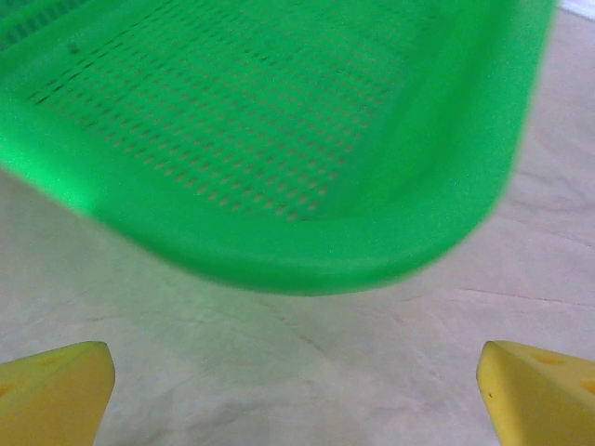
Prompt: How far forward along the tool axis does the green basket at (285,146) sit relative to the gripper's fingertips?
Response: 13.8 cm

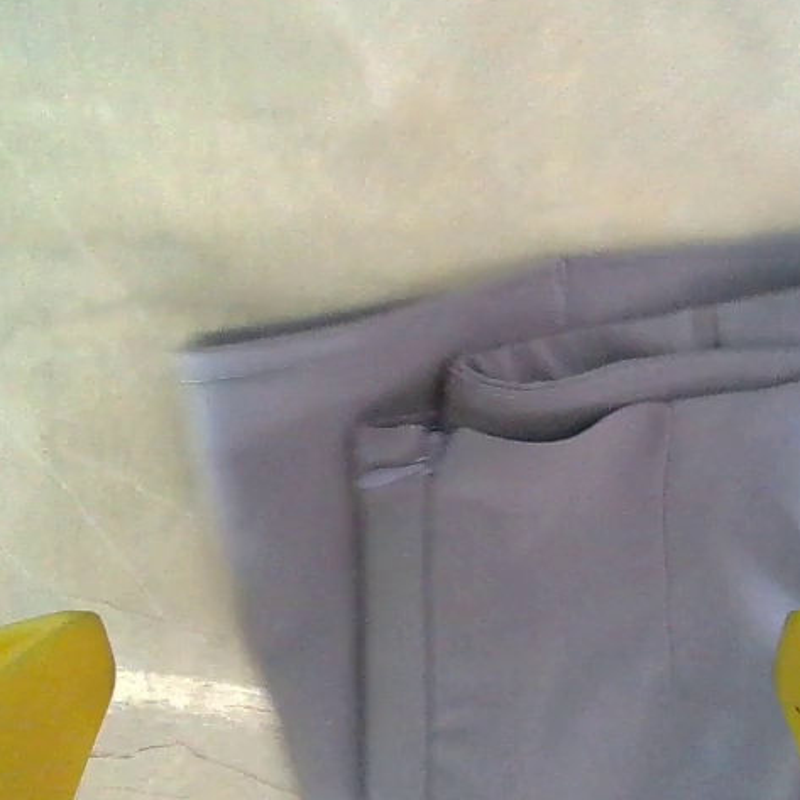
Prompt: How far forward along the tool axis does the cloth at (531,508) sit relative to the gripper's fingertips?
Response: 9.2 cm

